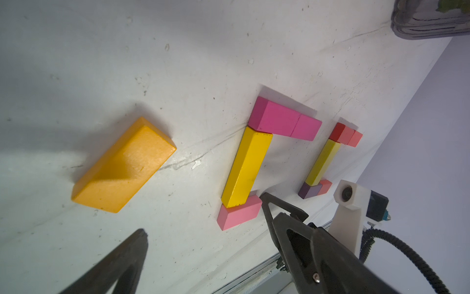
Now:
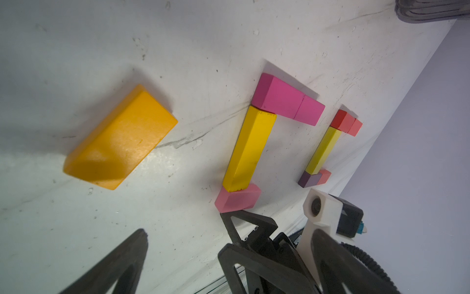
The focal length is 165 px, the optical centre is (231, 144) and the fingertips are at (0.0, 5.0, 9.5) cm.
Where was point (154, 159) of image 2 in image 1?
[155, 180]
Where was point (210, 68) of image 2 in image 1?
[207, 96]
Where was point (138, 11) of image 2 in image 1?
[140, 54]
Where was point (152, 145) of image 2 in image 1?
[153, 171]
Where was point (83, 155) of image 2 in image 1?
[89, 184]
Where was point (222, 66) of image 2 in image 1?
[218, 94]
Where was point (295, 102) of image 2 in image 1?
[291, 121]
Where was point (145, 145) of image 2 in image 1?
[146, 172]
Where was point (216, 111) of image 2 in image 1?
[213, 133]
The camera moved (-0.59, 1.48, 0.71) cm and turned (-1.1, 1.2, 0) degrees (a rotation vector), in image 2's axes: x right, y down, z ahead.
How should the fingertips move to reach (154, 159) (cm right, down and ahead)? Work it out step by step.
Same point in image 1: (155, 180)
Lens distortion: small
With the camera's turn undone = (155, 180) rotated by (1.1, -1.2, 0) degrees = (151, 177)
Shift in y = 177 - 159 = 18 px
Pixels from centre = 177 - 144 = 33 px
Depth = (focal length * move down - pixels from centre * move ahead) / shift = (165 * 1.48 - 33 * 0.71) / 18 = (244.2 - 23.43) / 18 = 220.77 / 18 = 12.3 cm
Right of the camera = (x - centre x) * depth / focal length = (154 - 231) * 12.3 / 165 = -5.7 cm
Down from the camera = (y - centre y) * depth / focal length = (159 - 144) * 12.3 / 165 = 1.1 cm
Offset = (right, down, depth) - fingertips = (-5.7, 1.1, 12.3) - (0.0, 5.0, 9.5) = (-5.7, -3.9, 2.8) cm
Between the fingers? no
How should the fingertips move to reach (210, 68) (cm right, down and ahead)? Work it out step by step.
Same point in image 1: (207, 96)
Lens distortion: small
With the camera's turn undone = (207, 96) rotated by (1.1, -1.2, 0) degrees = (203, 92)
Shift in y = 92 - 68 = 24 px
Pixels from centre = 92 - 144 = -52 px
Depth = (focal length * move down - pixels from centre * move ahead) / shift = (165 * 1.48 - (-52) * 0.71) / 24 = (244.2 - (-36.92)) / 24 = 281.12 / 24 = 11.7 cm
Right of the camera: about -1.5 cm
Down from the camera: about -5.1 cm
Offset = (right, down, depth) - fingertips = (-1.5, -5.1, 11.7) - (0.0, 5.0, 9.5) = (-1.5, -10.1, 2.2) cm
Between the fingers? no
